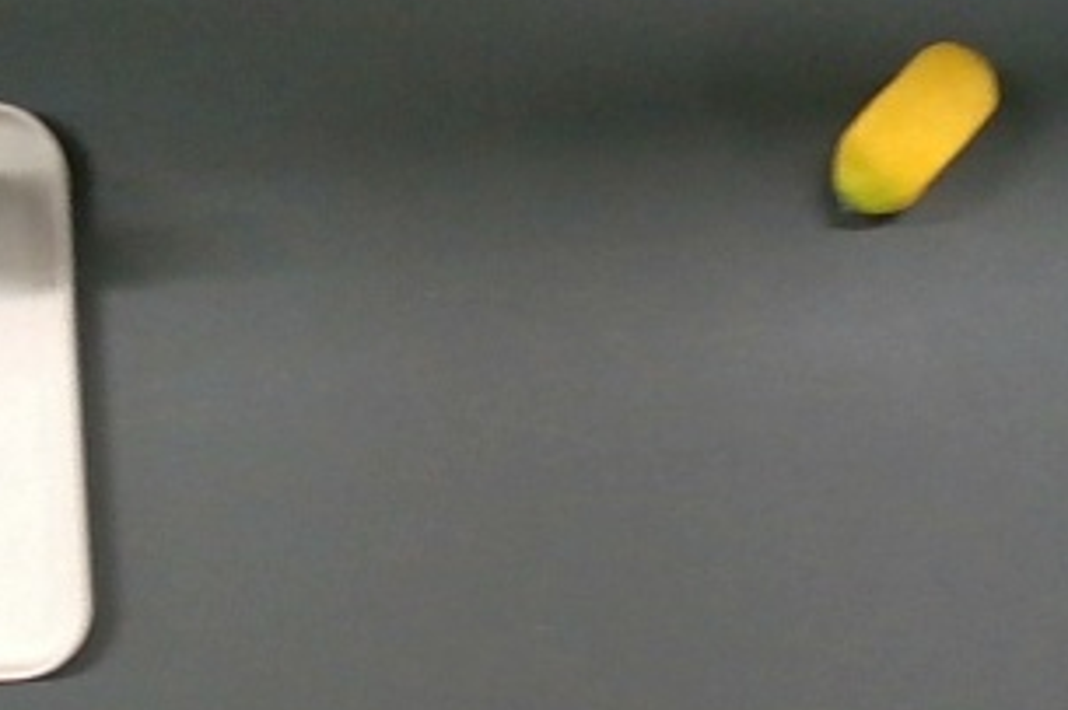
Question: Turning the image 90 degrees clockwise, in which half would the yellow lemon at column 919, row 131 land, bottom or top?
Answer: bottom

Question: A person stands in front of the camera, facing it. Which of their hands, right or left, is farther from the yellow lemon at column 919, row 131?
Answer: right

